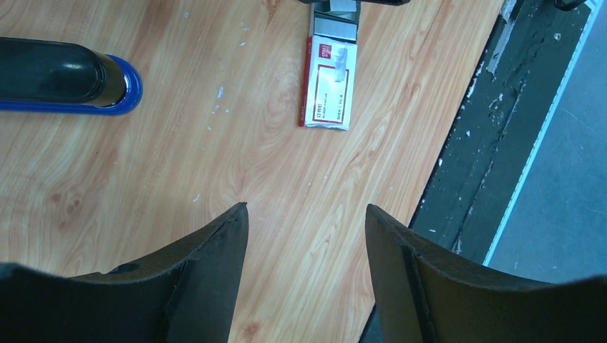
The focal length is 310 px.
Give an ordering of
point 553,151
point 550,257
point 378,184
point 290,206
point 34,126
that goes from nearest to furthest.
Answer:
point 34,126 < point 290,206 < point 378,184 < point 553,151 < point 550,257

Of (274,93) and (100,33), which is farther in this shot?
(274,93)

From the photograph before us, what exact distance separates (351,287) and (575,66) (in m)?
0.359

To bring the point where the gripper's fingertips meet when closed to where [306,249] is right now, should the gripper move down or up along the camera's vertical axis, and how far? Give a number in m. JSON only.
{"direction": "down", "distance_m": 0.048}

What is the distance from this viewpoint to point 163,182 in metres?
0.218

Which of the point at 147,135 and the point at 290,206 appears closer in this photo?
the point at 147,135

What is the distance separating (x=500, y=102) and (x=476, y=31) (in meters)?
0.078

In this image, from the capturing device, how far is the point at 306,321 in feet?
0.930

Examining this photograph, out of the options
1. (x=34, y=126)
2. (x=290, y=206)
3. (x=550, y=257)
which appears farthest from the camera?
(x=550, y=257)

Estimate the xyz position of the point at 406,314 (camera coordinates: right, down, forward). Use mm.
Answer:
(28, 39, 87)

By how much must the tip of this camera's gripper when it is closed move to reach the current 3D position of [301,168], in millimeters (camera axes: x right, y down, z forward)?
(-5, -22, 106)

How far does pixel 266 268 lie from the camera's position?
10.20 inches

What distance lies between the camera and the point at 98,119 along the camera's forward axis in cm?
19.7

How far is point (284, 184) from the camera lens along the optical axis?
25.2cm

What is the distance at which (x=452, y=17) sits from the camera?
0.285 m

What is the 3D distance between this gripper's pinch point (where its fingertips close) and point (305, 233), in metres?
0.122

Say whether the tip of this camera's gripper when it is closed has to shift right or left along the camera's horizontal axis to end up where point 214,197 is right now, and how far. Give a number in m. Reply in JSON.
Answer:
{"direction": "left", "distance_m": 0.070}

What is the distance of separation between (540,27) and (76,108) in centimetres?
42.5

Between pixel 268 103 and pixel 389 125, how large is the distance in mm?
112

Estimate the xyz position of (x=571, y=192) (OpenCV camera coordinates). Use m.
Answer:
(0.336, 0.023, 0.392)

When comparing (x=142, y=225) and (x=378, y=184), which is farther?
(x=378, y=184)

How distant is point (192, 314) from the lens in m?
0.076

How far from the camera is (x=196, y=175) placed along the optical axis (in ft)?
0.740

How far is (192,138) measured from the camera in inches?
8.66

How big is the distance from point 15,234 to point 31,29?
0.408 ft

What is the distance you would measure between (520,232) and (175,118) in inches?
15.59

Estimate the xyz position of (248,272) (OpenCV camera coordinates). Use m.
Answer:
(-0.050, 0.081, 0.254)
